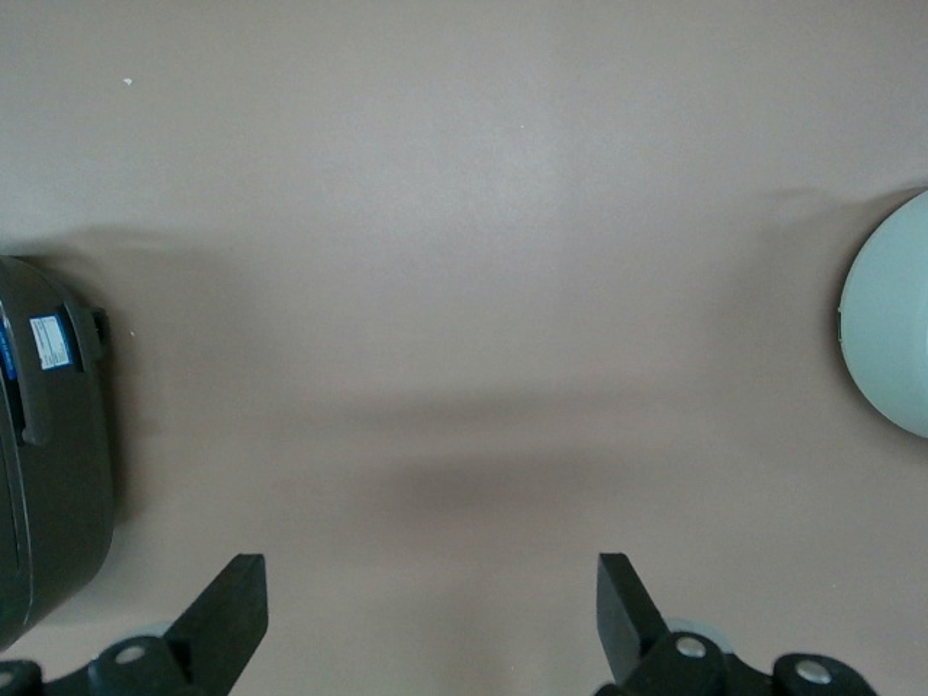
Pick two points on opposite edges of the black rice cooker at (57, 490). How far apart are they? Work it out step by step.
True size ~ 29.5 cm
Endpoints: (57, 282), (57, 606)
Size in the image = 606 - 282 = 324 px
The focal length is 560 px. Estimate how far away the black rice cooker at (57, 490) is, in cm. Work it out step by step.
Depth = focal length * true size / size in the image = 560 * 29.5 / 324 = 51.0 cm
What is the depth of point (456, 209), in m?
0.544
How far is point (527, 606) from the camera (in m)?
0.601
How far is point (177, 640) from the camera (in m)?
0.112
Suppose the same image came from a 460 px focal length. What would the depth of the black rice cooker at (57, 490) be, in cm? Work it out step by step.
Depth = focal length * true size / size in the image = 460 * 29.5 / 324 = 41.9 cm
